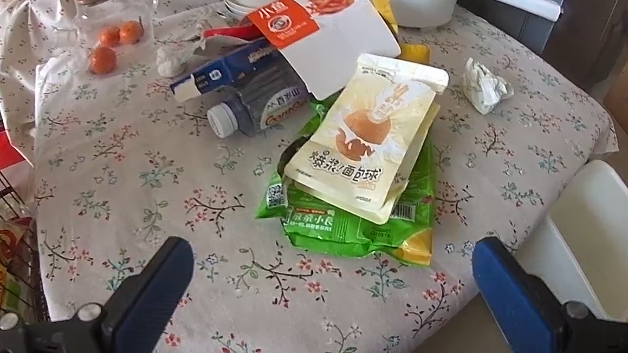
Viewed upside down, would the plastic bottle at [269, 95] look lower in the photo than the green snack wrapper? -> yes
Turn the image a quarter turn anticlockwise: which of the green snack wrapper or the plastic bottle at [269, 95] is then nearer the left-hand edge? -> the plastic bottle
